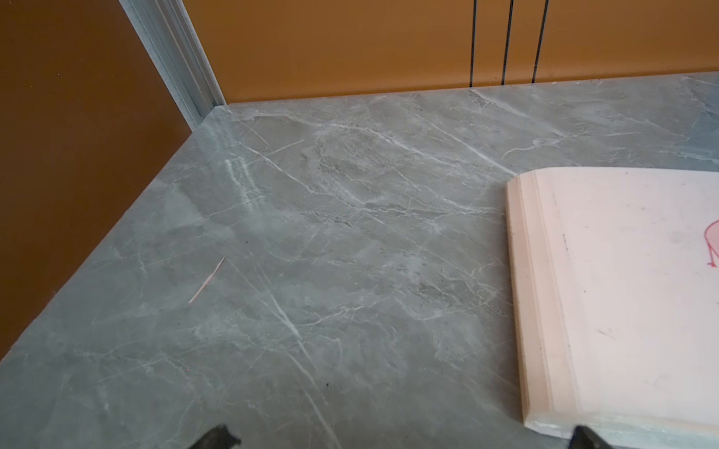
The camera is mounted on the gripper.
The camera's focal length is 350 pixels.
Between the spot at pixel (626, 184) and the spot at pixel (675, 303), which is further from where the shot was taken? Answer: The spot at pixel (626, 184).
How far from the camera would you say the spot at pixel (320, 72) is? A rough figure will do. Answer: About 17 inches.
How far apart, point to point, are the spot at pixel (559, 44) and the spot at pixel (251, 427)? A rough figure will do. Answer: About 17 inches.
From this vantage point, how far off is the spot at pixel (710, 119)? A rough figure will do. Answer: About 11 inches.
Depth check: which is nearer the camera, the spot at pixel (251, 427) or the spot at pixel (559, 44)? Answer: The spot at pixel (251, 427).
